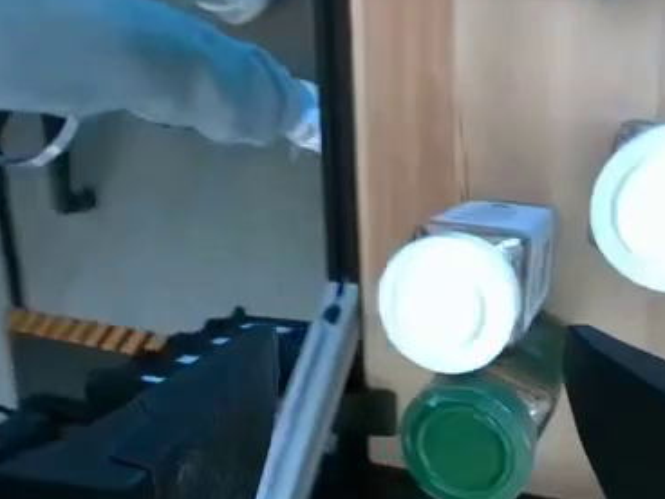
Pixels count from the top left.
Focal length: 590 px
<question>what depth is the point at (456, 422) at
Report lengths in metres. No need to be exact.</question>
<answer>Approximately 0.19 metres.</answer>
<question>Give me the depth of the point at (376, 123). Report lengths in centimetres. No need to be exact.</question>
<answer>Approximately 30 centimetres.</answer>
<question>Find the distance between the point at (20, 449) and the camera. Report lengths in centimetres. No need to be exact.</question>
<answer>Approximately 42 centimetres.</answer>
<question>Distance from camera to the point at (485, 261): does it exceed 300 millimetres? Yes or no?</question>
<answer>No.</answer>
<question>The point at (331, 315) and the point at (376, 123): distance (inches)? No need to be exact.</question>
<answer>Approximately 4 inches.</answer>
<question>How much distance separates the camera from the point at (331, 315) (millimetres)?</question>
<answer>Approximately 330 millimetres.</answer>
